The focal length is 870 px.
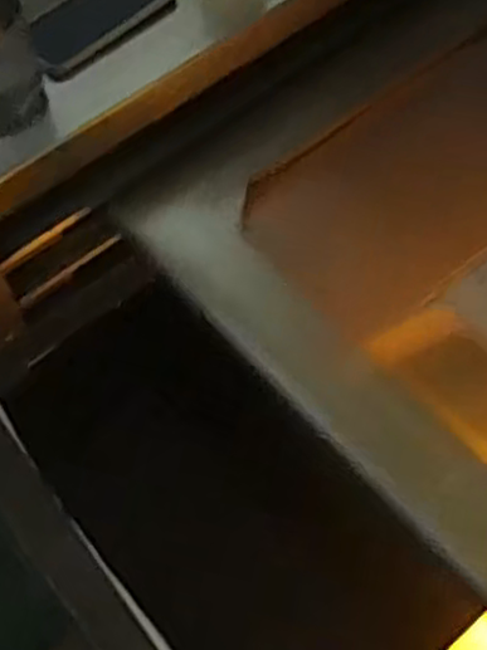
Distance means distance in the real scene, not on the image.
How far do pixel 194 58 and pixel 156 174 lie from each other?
0.493 feet

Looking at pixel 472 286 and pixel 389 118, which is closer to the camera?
pixel 472 286

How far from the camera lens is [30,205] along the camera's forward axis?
838 mm

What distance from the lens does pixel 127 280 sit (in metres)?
1.00

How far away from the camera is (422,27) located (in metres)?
1.05

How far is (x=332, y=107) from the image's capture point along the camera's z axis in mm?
1070

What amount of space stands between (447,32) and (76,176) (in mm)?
501

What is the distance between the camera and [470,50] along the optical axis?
1.06 m

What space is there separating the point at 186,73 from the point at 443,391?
40.0 centimetres

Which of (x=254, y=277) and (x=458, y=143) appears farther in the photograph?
(x=458, y=143)

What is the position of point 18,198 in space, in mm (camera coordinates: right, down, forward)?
(-216, -122, 813)

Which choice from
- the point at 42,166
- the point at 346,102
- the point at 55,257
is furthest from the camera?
the point at 346,102

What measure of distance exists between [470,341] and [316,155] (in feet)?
0.88

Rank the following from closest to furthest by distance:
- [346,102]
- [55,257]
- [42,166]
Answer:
1. [42,166]
2. [55,257]
3. [346,102]

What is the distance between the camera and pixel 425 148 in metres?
1.10

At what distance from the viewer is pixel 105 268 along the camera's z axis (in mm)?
983

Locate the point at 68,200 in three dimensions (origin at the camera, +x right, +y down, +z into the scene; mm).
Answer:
(-180, -129, 879)

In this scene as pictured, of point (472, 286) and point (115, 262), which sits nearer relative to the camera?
point (472, 286)

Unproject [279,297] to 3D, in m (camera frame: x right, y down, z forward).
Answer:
(0.036, -0.029, 0.887)

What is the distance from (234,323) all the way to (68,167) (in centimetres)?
22.3

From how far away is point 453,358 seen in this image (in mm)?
800

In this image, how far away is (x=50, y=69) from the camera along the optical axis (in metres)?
0.82

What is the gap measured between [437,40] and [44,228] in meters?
0.53
